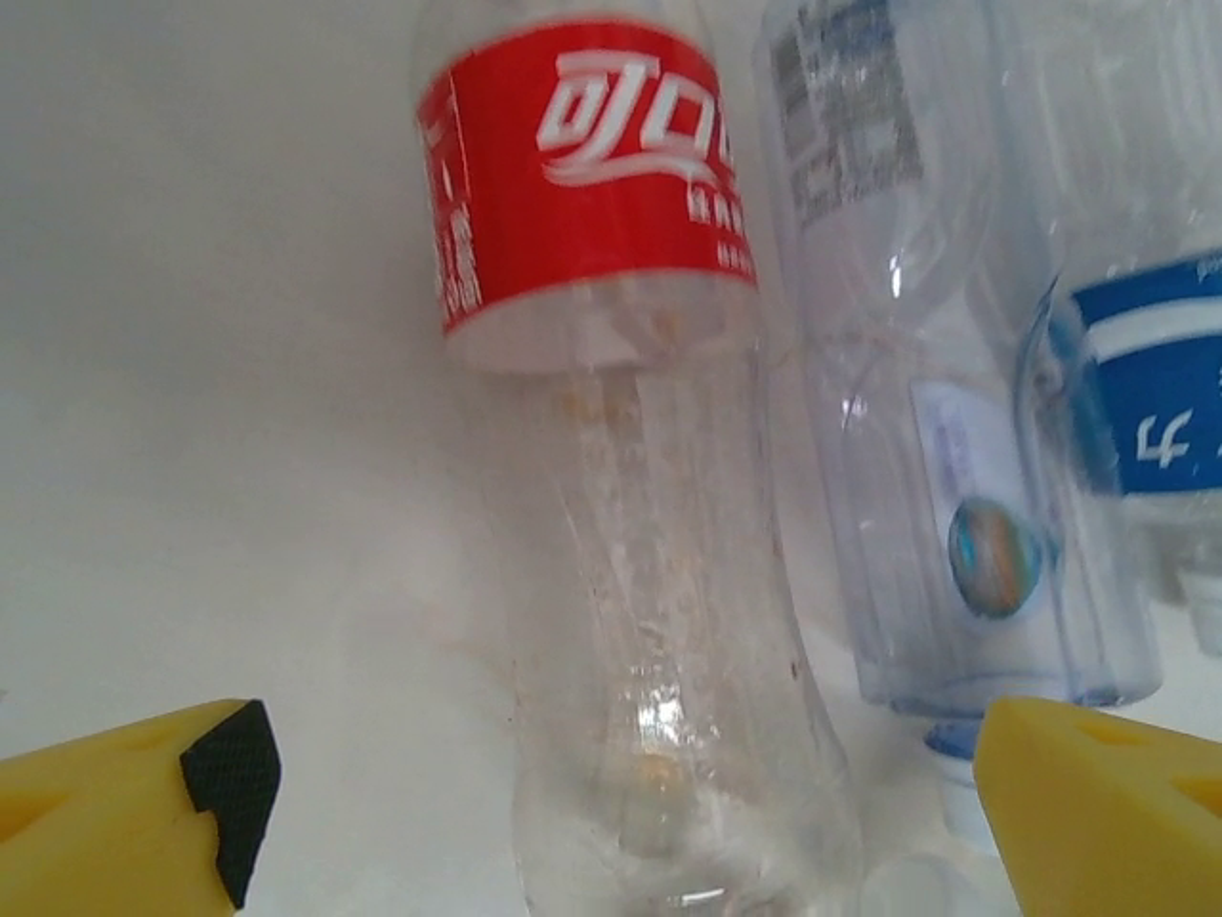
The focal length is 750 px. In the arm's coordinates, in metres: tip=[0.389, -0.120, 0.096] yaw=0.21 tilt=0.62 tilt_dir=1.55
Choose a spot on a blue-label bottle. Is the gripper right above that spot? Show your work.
Blue-label bottle: pixel (1146, 383)
Where the gripper would land: (570, 666)
Gap right in the picture ~ 0.114 m
Gap up in the picture ~ 0.056 m
Picture right, in the arm's axes = (cos(yaw), sin(yaw)) = (cos(0.21), sin(0.21)) = (0.978, 0.208)
Picture up, in the arm's axes = (-sin(yaw), cos(yaw)) = (-0.208, 0.978)
Move = gap right * picture right + gap up * picture up = 0.114 * (0.978, 0.208) + 0.056 * (-0.208, 0.978) = (0.100, 0.078) m
Goal = tip + move = (0.389, -0.120) + (0.100, 0.078) = (0.489, -0.042) m
Length of the move = sqrt(0.100**2 + 0.078**2) = 0.127 m
Lined up (within 0.02 m)? 0.127 >= 0.02, so no
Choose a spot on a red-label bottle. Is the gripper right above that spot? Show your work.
Red-label bottle: pixel (594, 182)
Where the gripper would land: (570, 666)
Gap right in the picture ~ -0.001 m
Gap up in the picture ~ 0.083 m
Picture right, in the arm's axes = (cos(yaw), sin(yaw)) = (cos(0.21), sin(0.21)) = (0.978, 0.208)
Picture up, in the arm's axes = (-sin(yaw), cos(yaw)) = (-0.208, 0.978)
Move = gap right * picture right + gap up * picture up = -0.001 * (0.978, 0.208) + 0.083 * (-0.208, 0.978) = (-0.018, 0.081) m
Goal = tip + move = (0.389, -0.120) + (-0.018, 0.081) = (0.371, -0.039) m
Length of the move = sqrt((-0.018)**2 + 0.081**2) = 0.083 m
Lined up (within 0.02 m)? 0.083 >= 0.02, so no
